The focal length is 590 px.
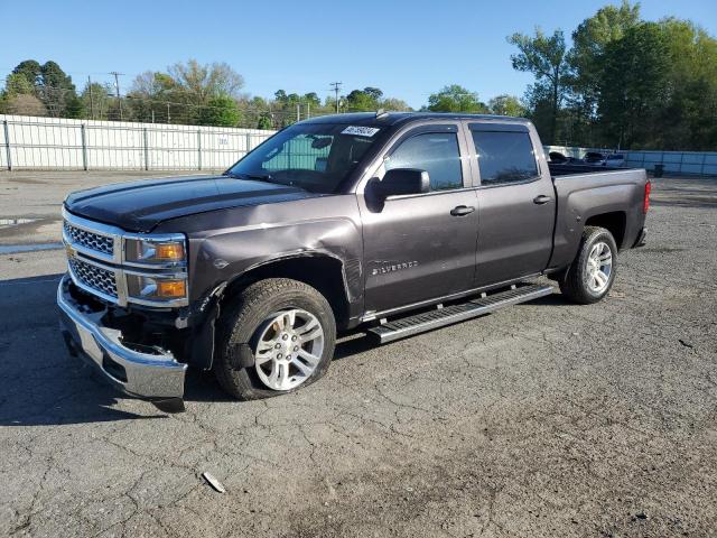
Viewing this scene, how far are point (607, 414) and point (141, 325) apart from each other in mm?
3060

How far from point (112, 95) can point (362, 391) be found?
40411mm

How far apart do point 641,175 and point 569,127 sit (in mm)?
79267

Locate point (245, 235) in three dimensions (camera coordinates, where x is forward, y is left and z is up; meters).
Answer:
(3.57, 0.68, 0.20)

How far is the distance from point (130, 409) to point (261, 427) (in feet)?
2.96

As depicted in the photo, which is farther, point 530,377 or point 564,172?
point 564,172

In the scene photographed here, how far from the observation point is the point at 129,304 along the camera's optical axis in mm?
3506

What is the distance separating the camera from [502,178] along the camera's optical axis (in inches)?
206

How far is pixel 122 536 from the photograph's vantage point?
258cm

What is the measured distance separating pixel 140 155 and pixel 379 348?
32.5 meters

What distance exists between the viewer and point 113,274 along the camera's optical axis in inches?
138

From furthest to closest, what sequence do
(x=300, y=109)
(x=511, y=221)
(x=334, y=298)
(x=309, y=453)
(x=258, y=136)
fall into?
(x=300, y=109), (x=258, y=136), (x=511, y=221), (x=334, y=298), (x=309, y=453)

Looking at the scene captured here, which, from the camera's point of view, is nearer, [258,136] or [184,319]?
[184,319]

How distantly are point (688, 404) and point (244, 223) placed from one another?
3.24 m

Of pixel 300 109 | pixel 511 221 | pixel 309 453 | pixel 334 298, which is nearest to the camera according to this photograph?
pixel 309 453

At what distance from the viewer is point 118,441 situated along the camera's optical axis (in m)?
3.38

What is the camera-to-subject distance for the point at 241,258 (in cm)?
355

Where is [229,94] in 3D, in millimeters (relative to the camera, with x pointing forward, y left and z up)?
(67438, 14851, 19995)

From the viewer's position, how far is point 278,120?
49.7 meters

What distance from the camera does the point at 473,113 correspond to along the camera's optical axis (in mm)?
5355

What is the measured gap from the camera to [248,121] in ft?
157

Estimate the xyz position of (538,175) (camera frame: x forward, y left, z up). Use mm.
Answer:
(5547, -1697, 883)

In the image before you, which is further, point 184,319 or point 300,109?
point 300,109
